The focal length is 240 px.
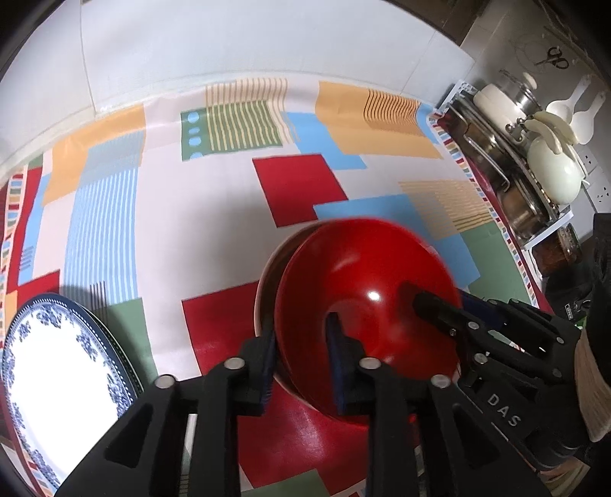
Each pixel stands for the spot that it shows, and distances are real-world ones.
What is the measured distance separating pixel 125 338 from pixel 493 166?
66.3 cm

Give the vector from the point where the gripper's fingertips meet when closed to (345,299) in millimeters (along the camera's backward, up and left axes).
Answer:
(-27, 8, -29)

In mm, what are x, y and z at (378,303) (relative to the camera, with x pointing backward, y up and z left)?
(-161, -31, -54)

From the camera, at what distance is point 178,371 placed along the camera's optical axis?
0.15m

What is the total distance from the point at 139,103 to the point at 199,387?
0.37 meters

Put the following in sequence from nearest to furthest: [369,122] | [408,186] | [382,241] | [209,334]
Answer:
[382,241]
[209,334]
[408,186]
[369,122]

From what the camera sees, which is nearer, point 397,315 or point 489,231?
point 397,315

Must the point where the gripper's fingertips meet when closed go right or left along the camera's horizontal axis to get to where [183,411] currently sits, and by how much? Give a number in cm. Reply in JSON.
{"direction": "left", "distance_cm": 4.1}

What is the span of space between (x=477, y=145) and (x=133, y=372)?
0.65 metres

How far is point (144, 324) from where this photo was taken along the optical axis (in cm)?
16.0

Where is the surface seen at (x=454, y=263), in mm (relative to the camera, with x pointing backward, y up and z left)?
(-271, -5, -206)

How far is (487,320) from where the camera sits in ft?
0.38

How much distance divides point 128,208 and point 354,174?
0.917 ft

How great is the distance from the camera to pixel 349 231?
0.454 feet

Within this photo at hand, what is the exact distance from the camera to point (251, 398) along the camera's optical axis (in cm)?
6.7

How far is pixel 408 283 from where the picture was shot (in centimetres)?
15.2

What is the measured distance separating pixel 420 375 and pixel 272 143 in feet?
0.99

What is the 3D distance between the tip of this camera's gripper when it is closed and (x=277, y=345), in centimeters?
3.4

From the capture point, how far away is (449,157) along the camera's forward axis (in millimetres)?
417

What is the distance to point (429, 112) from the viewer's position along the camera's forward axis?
1.370 ft

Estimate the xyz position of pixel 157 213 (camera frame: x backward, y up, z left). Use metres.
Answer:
(-0.204, 0.047, 0.149)

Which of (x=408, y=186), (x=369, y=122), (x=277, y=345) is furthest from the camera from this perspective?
(x=369, y=122)

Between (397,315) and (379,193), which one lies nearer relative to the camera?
(397,315)

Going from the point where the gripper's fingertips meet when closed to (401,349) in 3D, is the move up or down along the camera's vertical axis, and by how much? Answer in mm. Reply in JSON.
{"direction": "down", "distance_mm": 29}

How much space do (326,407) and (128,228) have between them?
0.23 m

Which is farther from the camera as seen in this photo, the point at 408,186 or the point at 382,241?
the point at 408,186

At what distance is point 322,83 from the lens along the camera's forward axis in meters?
0.30
